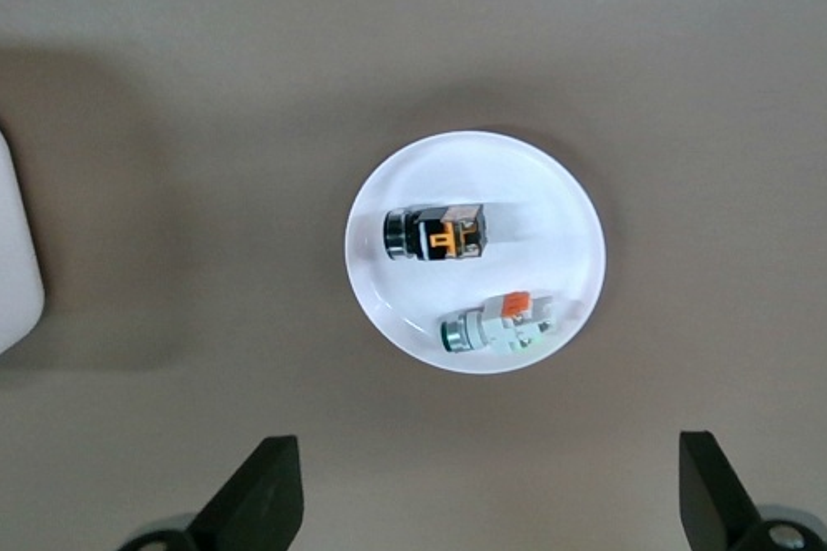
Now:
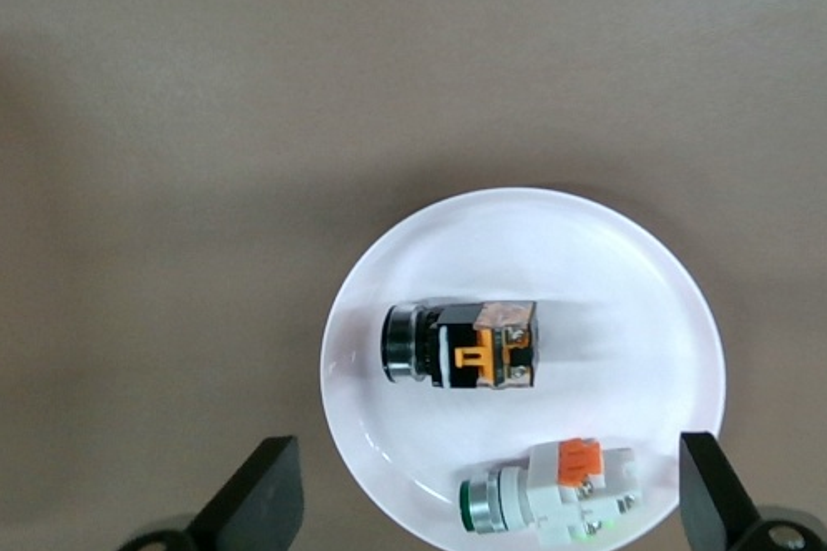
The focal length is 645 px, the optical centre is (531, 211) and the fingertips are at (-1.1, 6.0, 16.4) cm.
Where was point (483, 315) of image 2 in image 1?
[447, 213]
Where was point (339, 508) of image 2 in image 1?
[366, 345]
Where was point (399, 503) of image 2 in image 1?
[403, 338]
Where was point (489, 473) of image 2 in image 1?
[459, 316]
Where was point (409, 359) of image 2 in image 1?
[402, 244]
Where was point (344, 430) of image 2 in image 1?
[364, 294]
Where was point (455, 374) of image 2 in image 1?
[431, 251]
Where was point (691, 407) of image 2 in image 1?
[587, 268]
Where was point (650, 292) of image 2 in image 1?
[556, 195]
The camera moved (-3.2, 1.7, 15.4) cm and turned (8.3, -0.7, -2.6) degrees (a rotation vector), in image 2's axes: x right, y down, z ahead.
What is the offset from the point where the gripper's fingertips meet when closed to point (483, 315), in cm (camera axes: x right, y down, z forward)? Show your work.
Match in image 1: (447, 213)
Lens distortion: small
With the camera's turn undone = (447, 213) rotated by (-8.3, 0.7, 2.6) degrees = (452, 303)
Shift in x = 452 - 483 = -31 px
Pixels from centre = 452 - 531 = -79 px
Depth = (focal length * move right - pixels from centre * move ahead) / shift = (645 * (-3.2) - (-79) * 15.4) / (-31) = (-2064 - (-1216.6)) / (-31) = -847.4 / (-31) = 27.3 cm
Right of the camera = (x - centre x) * depth / focal length = (483 - 531) * 27.3 / 645 = -2.0 cm
Down from the camera = (y - centre y) * depth / focal length = (315 - 211) * 27.3 / 645 = 4.4 cm
From the fingertips = (right, down, depth) - fingertips = (-2.0, 4.4, 27.3) - (-1.1, 6.0, 16.4) = (-0.9, -1.6, 10.9) cm
If I closed now, would that point be between the fingertips? no
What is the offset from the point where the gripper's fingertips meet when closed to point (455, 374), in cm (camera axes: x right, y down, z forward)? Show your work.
Match in image 1: (431, 251)
Lens distortion: small, but there's too little parallax to triangulate reliably
Depth ≈ 26.5 cm
Right of the camera = (x - centre x) * depth / focal length = (455 - 531) * 26.5 / 645 = -3.1 cm
Down from the camera = (y - centre y) * depth / focal length = (374 - 211) * 26.5 / 645 = 6.7 cm
From the fingertips = (right, down, depth) - fingertips = (-3.1, 6.7, 26.5) - (-1.1, 6.0, 16.4) = (-2.0, 0.7, 10.1) cm
If I closed now, would that point be between the fingertips? no
